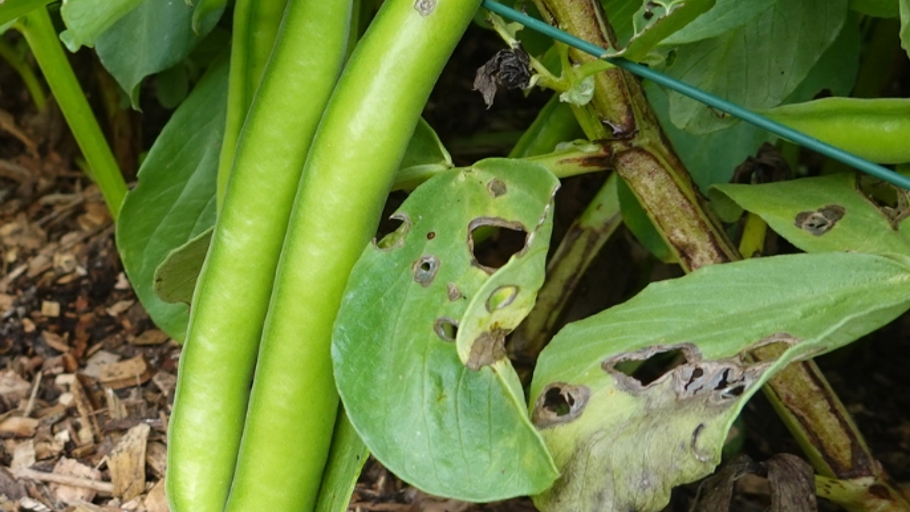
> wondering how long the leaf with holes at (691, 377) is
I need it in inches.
Approximately 4 in.
